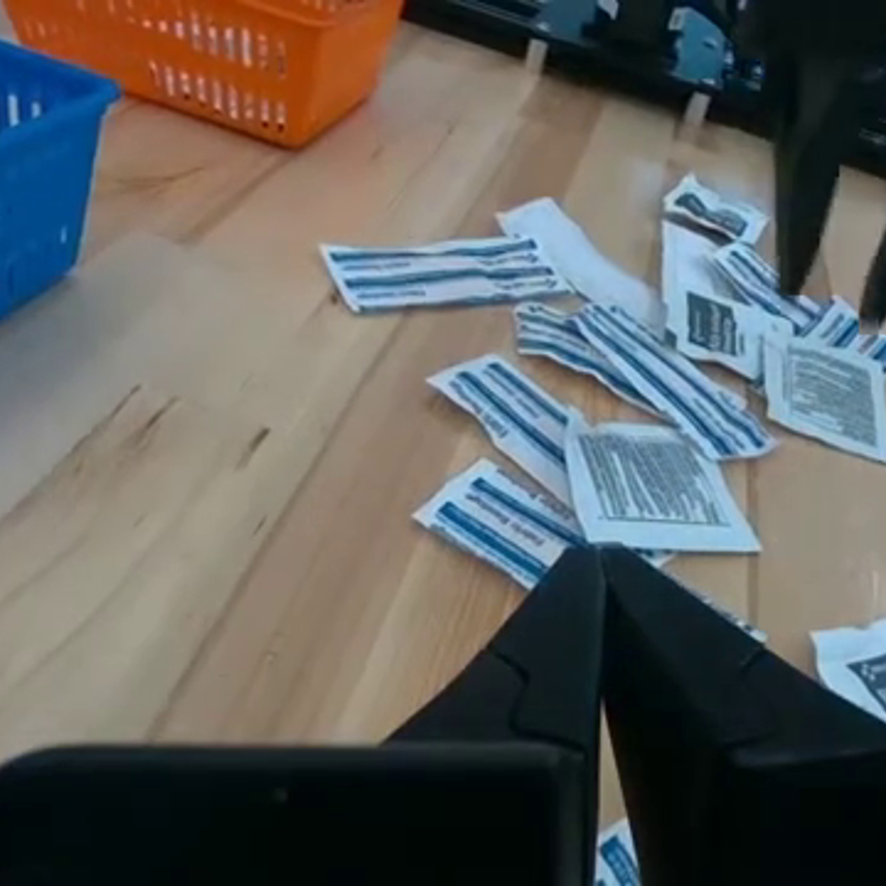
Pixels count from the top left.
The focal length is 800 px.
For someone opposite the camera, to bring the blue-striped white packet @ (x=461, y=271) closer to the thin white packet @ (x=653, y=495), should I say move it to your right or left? left
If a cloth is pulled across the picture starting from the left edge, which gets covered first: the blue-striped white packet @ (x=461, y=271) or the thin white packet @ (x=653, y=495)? the blue-striped white packet
